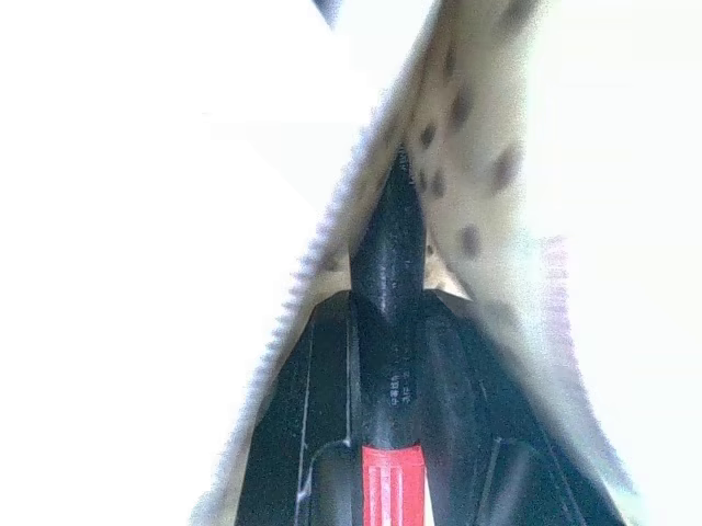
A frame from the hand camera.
Give an estimate of the distance between the marker near column 389, row 275 and point column 399, row 189. In centimetres, please. Digits only.
1.6
If I'm looking through this camera, how far away is point column 383, row 201, in centimetres? Digits only.
8.1
Determine the distance from point column 290, row 368 to point column 351, row 281. In centimetres, please. Digits only.
2.5
